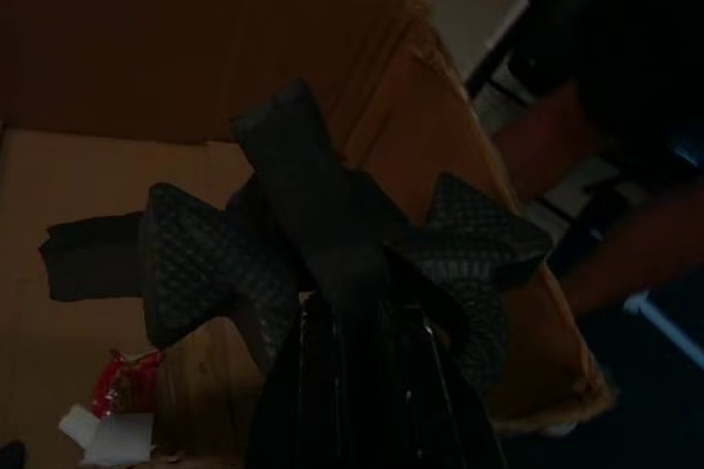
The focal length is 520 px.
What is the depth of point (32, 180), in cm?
37.3
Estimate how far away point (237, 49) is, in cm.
37.9
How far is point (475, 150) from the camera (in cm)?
31.4
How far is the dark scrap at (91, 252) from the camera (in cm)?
15.1
